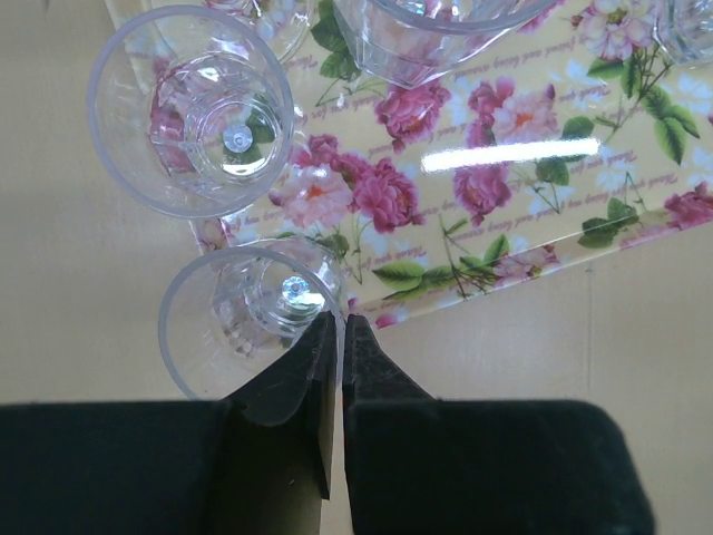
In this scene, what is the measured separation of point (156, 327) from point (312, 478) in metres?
0.18

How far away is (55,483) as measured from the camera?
0.03 meters

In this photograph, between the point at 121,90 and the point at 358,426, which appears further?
the point at 121,90

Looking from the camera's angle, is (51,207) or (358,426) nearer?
(358,426)

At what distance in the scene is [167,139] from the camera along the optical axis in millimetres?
199

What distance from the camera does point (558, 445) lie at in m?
0.03

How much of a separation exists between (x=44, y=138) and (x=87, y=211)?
0.04 metres

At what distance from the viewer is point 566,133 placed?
0.21 m

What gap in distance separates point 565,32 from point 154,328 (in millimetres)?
247

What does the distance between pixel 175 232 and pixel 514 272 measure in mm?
171

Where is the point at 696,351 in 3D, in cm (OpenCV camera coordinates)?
(18.9, 4.4, 24.1)

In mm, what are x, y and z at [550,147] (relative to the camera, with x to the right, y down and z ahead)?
(94, -62, 214)

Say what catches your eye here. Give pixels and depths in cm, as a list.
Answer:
- floral tray [501, 223]: 21.9 cm

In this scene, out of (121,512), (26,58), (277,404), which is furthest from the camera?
(26,58)

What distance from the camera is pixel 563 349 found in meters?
0.24

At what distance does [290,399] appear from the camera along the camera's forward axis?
0.08 m

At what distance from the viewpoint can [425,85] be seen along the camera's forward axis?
20.4 centimetres

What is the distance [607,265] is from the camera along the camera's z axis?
23.0cm
